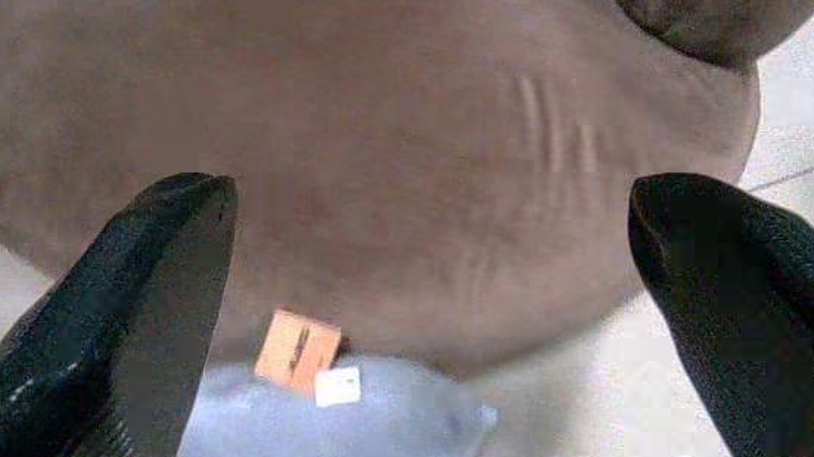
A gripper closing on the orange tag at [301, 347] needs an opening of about 4.7 centimeters.
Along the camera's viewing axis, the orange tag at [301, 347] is 39.4 centimeters out.
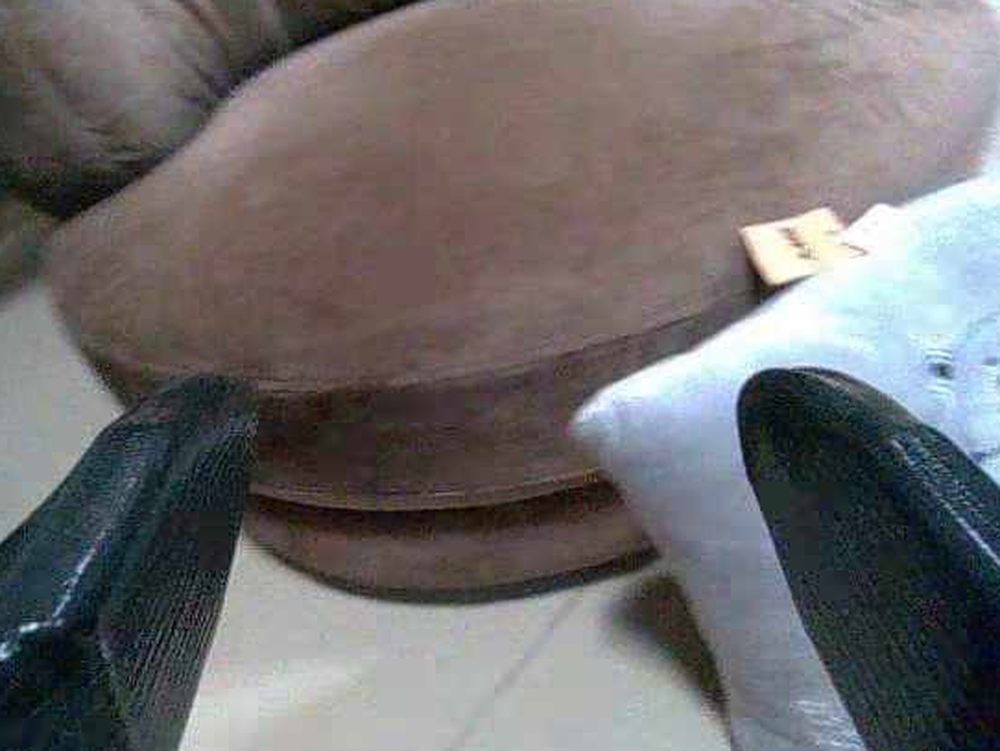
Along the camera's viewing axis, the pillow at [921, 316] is 36.1 centimeters out.
